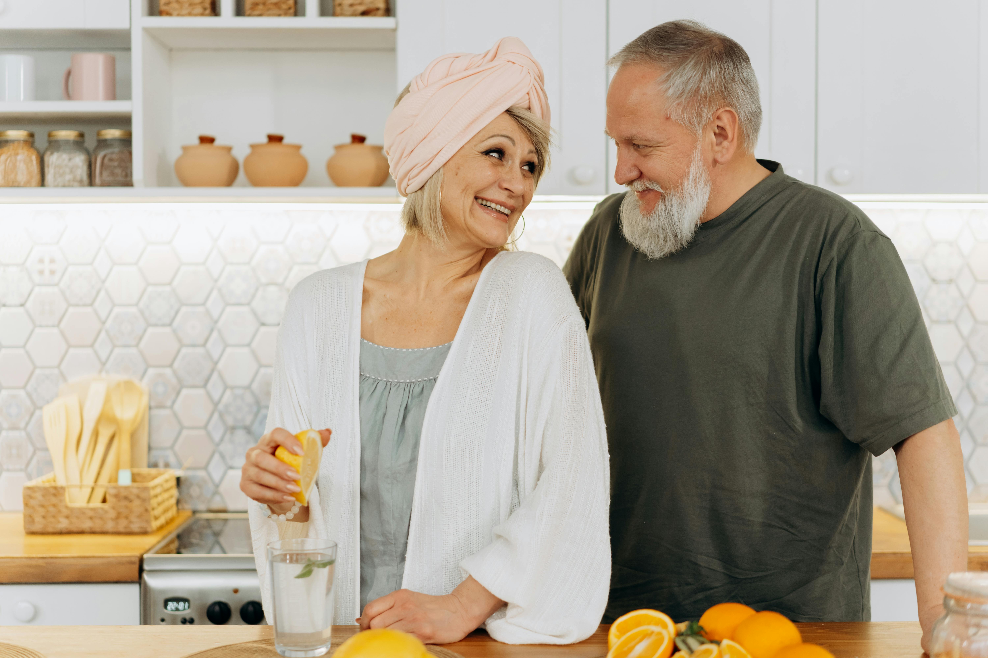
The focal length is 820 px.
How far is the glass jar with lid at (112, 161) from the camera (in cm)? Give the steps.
Edges: (112, 128), (112, 186)
Real size ~ 14.2 cm
Size in pixels = 186 - 128 = 58 px
Depth = focal length * real size / size in pixels = 820 * 14.2 / 58 = 200.8 cm
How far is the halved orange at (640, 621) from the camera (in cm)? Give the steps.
Edges: (608, 634), (674, 623)
Real size ~ 6.7 cm
Size in pixels = sqrt((674 - 608)**2 + (634 - 623)**2) = 67 px
Depth = focal length * real size / size in pixels = 820 * 6.7 / 67 = 82.0 cm
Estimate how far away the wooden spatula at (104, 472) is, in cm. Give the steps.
Edges: (117, 433), (90, 503)
Real size ~ 19.7 cm
Size in pixels = sqrt((117 - 90)**2 + (503 - 433)**2) = 75 px
Depth = focal length * real size / size in pixels = 820 * 19.7 / 75 = 215.4 cm
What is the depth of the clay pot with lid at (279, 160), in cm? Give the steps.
Edges: (243, 163), (307, 163)
Real size ~ 16.1 cm
Size in pixels = 307 - 243 = 64 px
Depth = focal length * real size / size in pixels = 820 * 16.1 / 64 = 206.3 cm
